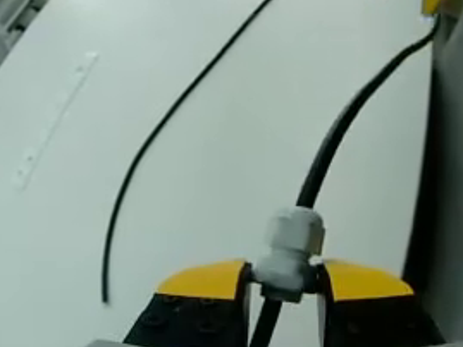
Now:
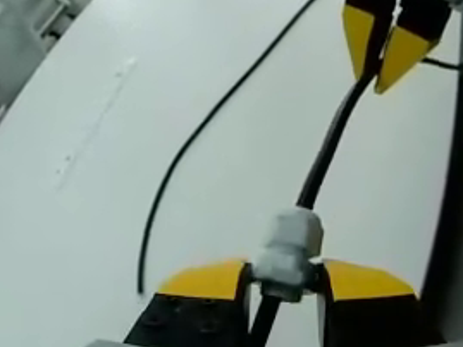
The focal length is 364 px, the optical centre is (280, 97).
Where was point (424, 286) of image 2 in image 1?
[401, 284]
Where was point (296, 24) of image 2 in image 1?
[261, 12]
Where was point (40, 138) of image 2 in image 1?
[4, 136]
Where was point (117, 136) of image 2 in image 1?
[80, 132]
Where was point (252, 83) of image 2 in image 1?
[215, 74]
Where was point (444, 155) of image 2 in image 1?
[418, 147]
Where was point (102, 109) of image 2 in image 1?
[64, 104]
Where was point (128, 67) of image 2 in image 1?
[90, 60]
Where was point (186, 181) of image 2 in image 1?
[150, 178]
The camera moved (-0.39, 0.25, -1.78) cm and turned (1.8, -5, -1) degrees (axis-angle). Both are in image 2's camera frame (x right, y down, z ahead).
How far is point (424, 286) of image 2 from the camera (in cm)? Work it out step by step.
Same point in image 1: (401, 284)
Lens distortion: too large to triangulate
Depth by eye ≈ 24.7 cm
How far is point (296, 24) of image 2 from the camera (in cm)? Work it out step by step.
Same point in image 1: (261, 12)
Lens distortion: small
With the camera's turn undone = (261, 12) rotated by (-1.8, 5, 1) degrees = (294, 24)
Shift in x = 294 − 296 = -2 px, too small to triangulate
Depth by eye ≈ 52.1 cm
